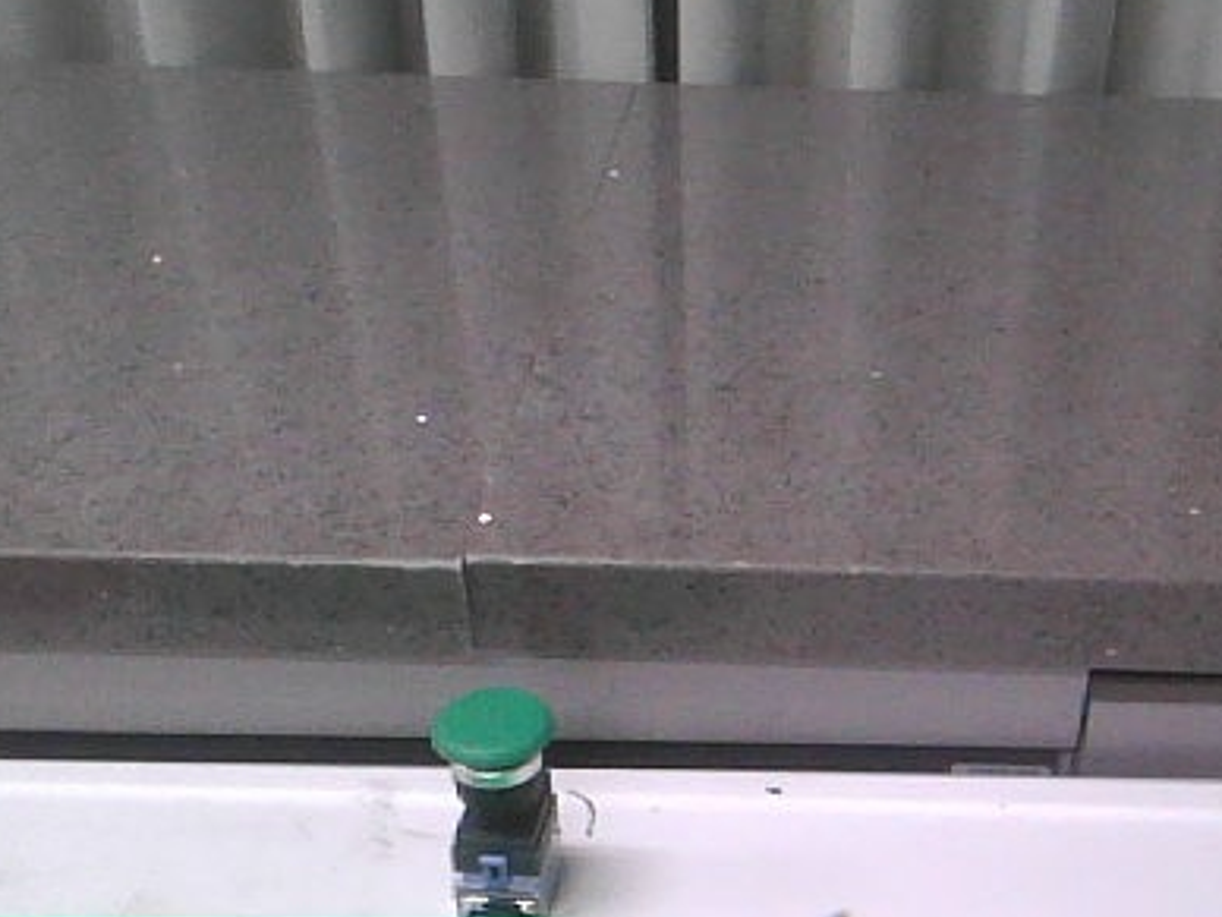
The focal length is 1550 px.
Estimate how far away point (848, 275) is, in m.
0.766
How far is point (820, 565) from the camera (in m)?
0.538
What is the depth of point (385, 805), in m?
0.570
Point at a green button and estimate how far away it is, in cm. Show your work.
Position in the image: (492, 729)
Endpoints: (433, 729), (552, 729)
Span in pixels = 552 − 433 = 119 px
Real span ≈ 3.7 cm
Depth = focal length × real span ÷ span in pixels = 1550 × 3.7 ÷ 119 = 48.2 cm
